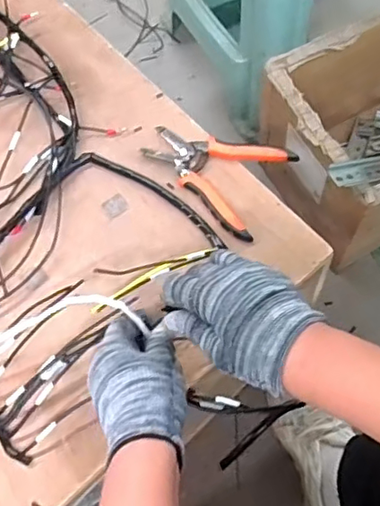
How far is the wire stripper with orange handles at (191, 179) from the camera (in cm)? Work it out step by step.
Edges: (141, 149), (298, 159)
Physical span ≈ 17.3 cm
Span in the image = sqrt((298 - 141)^2 + (159 - 149)^2) = 157 px
Focal length ≈ 570 px
Distance from the camera = focal length * physical span / span in the image = 570 * 17.3 / 157 = 62.8 cm
